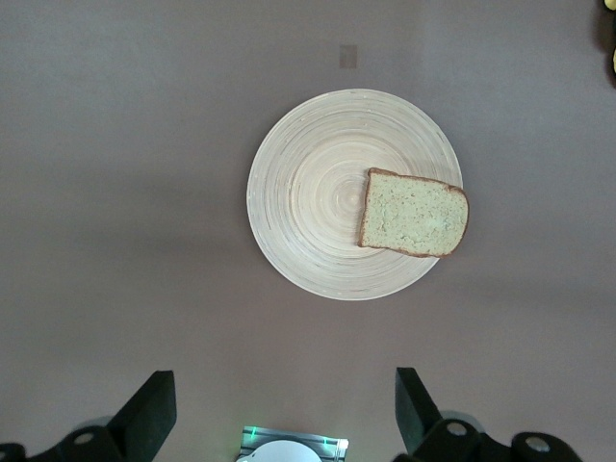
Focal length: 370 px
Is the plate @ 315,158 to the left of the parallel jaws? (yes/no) no
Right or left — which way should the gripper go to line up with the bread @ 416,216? right
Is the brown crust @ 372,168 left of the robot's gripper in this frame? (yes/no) no
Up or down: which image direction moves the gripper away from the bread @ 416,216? down
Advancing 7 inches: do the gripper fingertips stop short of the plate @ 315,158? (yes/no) yes
